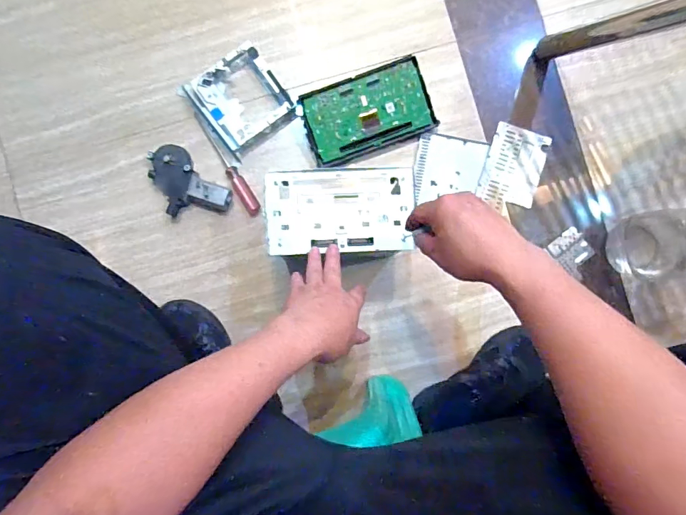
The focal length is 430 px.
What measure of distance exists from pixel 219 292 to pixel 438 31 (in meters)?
0.594

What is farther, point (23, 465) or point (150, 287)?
point (150, 287)

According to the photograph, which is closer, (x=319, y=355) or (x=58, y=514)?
(x=58, y=514)

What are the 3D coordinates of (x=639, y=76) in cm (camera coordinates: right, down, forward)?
(50.7, -31.0, 74.8)

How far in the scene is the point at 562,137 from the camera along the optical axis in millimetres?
743

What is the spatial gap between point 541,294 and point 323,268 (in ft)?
0.870

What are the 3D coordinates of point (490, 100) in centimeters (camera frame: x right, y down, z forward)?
(25.2, -26.8, 74.0)

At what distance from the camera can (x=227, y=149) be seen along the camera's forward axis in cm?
72.9

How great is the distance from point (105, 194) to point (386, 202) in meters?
0.509

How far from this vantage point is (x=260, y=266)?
2.399ft

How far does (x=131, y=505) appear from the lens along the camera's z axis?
277mm

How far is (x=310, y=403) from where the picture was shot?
713 mm

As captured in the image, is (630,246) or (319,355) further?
(630,246)

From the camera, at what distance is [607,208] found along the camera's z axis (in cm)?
73.0

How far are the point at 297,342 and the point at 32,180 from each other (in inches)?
25.33

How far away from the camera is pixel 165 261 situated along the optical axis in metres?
0.729

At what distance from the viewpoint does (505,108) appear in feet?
2.436

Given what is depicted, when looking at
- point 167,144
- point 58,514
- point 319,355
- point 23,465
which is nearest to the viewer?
point 58,514

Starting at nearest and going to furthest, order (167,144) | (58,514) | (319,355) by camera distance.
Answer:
1. (58,514)
2. (319,355)
3. (167,144)

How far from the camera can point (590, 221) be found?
728 millimetres

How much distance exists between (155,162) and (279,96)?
0.772 ft

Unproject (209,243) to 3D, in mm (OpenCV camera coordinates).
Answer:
(-231, -23, 732)

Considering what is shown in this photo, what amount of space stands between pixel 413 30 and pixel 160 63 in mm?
455
